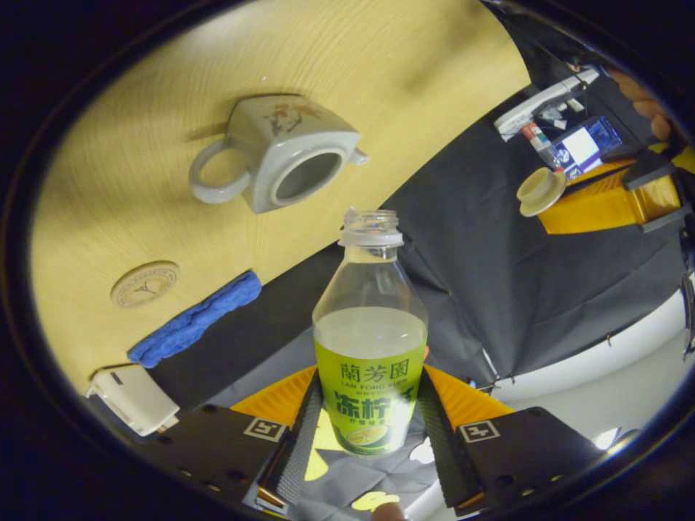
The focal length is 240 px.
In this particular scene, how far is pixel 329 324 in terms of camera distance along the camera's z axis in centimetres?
10.4

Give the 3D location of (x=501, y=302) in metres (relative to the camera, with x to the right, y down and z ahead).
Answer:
(0.677, 0.209, 0.849)

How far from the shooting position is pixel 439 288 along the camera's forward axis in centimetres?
83.1

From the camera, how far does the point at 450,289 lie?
84.1cm

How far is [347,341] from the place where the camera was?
9.6 cm

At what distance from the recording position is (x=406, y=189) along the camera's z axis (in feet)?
2.412

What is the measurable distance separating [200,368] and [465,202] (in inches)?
39.78

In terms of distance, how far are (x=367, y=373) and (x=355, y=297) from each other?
1.58 inches

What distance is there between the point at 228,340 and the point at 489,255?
0.944 m

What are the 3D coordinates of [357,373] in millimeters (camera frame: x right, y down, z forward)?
(3, 57, 93)

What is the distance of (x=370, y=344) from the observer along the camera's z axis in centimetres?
9.3

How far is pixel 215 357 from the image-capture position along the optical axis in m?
0.482

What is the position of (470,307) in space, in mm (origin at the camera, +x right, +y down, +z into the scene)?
(514, 226, 855)

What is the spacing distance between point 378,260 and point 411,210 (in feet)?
2.316

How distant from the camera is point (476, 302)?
85.0cm

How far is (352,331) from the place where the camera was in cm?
9.7
